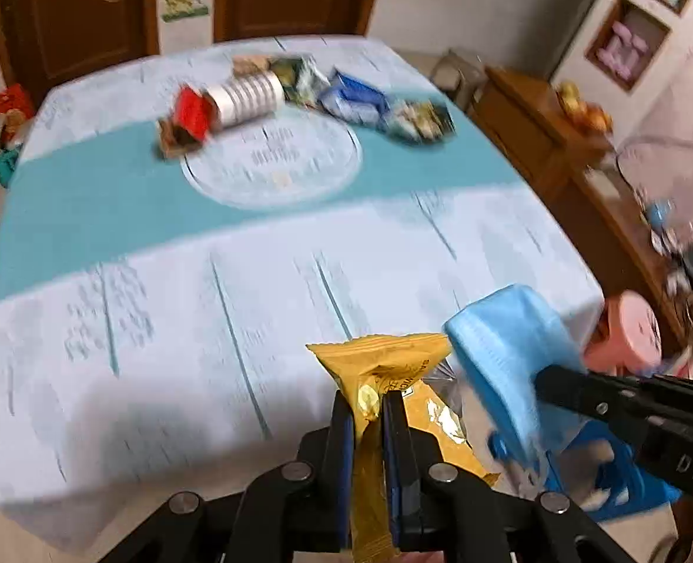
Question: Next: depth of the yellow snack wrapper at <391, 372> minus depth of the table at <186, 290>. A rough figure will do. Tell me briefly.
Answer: Looks like -16 centimeters.

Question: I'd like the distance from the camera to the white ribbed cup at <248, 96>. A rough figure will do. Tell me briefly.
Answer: That's 36 centimeters.

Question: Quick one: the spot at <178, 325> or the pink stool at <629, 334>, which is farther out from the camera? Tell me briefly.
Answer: The pink stool at <629, 334> is the farther one.

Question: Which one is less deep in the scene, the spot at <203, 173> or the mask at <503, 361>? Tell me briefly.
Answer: Closer: the mask at <503, 361>

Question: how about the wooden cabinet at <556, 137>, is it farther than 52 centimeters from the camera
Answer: Yes

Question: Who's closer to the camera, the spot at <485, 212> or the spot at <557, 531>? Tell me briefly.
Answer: The spot at <557, 531>, it seems.

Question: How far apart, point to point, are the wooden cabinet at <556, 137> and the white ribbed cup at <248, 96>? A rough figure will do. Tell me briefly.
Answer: 113 centimeters

